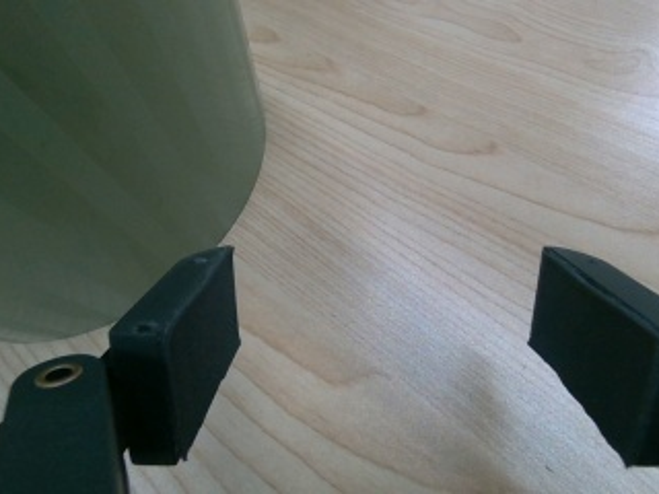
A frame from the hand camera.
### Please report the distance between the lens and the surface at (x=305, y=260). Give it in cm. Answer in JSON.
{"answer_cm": 16.6}

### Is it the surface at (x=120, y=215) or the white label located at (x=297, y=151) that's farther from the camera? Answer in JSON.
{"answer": null}

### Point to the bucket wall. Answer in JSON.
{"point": [68, 155]}

